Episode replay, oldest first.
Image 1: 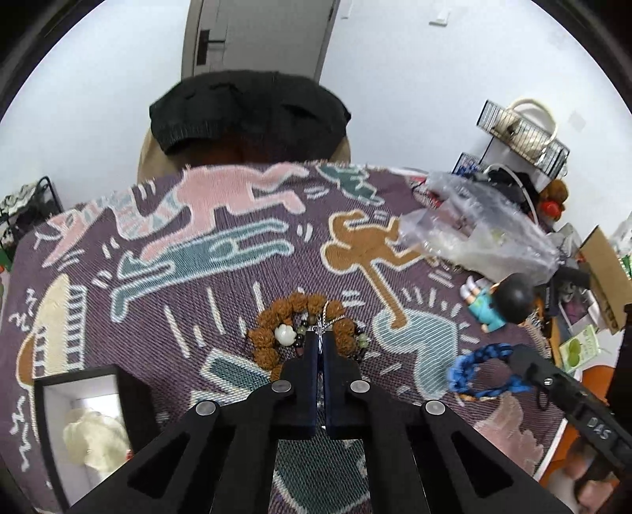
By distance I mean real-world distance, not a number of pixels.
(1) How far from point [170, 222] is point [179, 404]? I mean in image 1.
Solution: Around 0.225m, point to point.
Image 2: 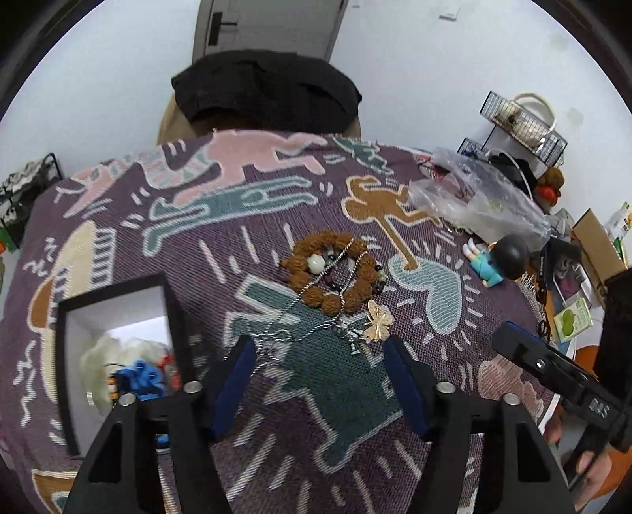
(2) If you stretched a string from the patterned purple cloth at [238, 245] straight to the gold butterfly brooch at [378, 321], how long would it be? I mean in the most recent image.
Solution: Estimated: 0.158m.
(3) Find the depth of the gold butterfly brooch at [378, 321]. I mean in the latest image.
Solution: Maybe 0.219m.
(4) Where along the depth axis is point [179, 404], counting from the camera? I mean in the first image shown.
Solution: 0.153m, roughly.
